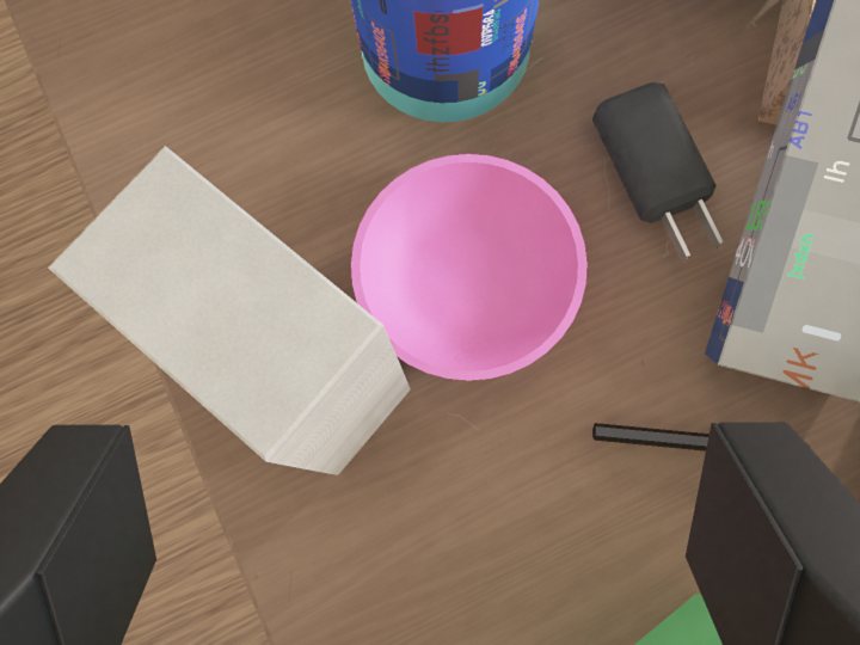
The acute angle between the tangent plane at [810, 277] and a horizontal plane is 22 deg.
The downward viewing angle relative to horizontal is 77 deg.
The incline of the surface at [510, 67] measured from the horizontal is 90 deg.
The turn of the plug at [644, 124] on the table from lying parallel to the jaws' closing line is 69 deg.
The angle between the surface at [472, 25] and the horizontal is 90 deg.
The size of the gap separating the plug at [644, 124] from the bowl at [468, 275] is 2.7 centimeters.
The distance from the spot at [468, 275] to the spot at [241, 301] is 12.1 centimeters.
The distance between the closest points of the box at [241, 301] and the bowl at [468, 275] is 0.4 centimeters.
